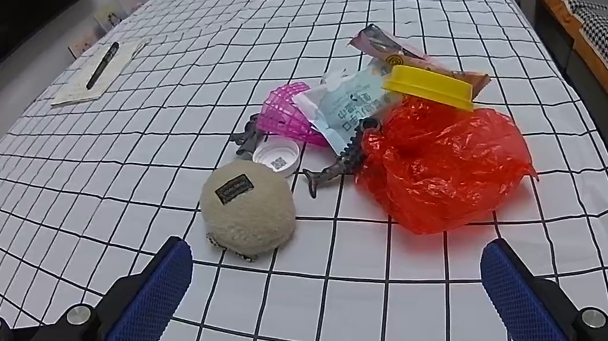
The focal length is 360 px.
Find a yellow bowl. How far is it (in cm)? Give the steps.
Position in the image: (416, 82)
Opposite edges: (389, 75), (471, 96)
Apparent size = √((471 - 389)² + (96 - 75)²) = 85 px
Actual size ≈ 6.1 cm
Distance from the camera = focal length × actual size / apparent size = 360 × 6.1 / 85 = 25.8 cm
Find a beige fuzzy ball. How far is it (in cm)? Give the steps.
Position in the image: (247, 203)
Opposite edges: (206, 228), (289, 187)
Apparent size = √((289 - 206)² + (228 - 187)²) = 93 px
Actual size ≈ 6.4 cm
Distance from the camera = focal length × actual size / apparent size = 360 × 6.4 / 93 = 24.8 cm
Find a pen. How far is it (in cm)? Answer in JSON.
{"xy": [113, 47], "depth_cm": 55.4}
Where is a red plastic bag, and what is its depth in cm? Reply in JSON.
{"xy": [439, 166], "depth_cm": 22.8}
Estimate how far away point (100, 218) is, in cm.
27.9
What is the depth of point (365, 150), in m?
0.239
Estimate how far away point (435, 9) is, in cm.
51.3
